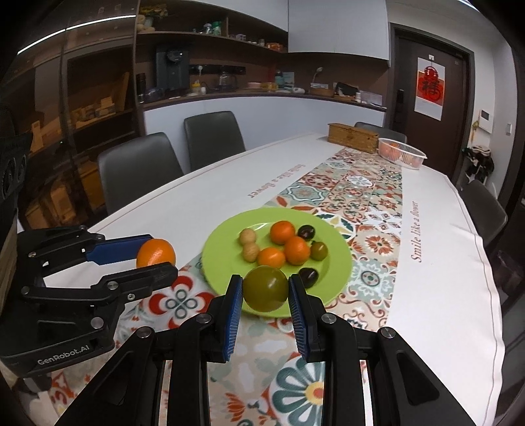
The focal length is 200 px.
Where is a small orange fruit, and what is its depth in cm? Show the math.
Position in the image: (281, 231)
Edges: (271, 240), (291, 223)
Size in the image = sqrt((291 - 271)**2 + (240 - 223)**2) = 26 px
True size ~ 4.1 cm
Distance = focal length * true size / size in the image = 200 * 4.1 / 26 = 31.5 cm
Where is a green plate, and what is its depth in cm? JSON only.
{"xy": [223, 261], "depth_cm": 28.8}
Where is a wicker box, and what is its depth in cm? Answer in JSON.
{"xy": [361, 139], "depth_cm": 85.0}
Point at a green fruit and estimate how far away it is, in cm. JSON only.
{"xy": [265, 286], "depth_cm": 10.9}
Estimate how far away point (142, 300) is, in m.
0.235
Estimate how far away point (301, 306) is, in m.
0.086
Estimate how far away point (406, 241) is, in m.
0.339
